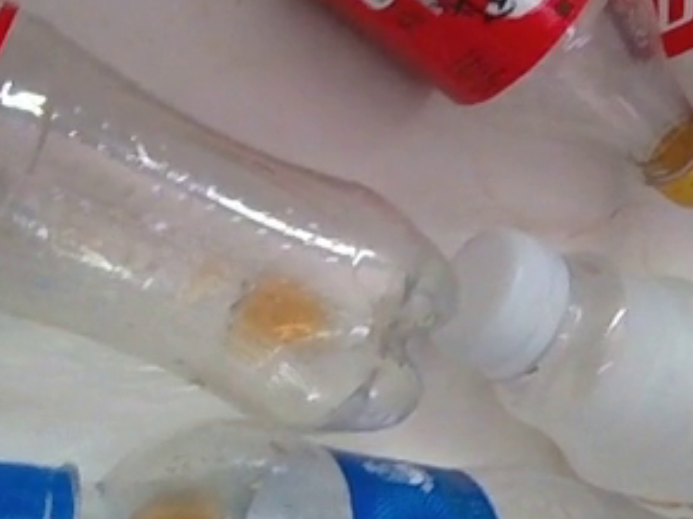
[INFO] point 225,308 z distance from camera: 0.207m
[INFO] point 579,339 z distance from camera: 0.247m
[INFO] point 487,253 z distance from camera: 0.255m
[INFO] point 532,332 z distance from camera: 0.243m
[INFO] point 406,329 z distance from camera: 0.227m
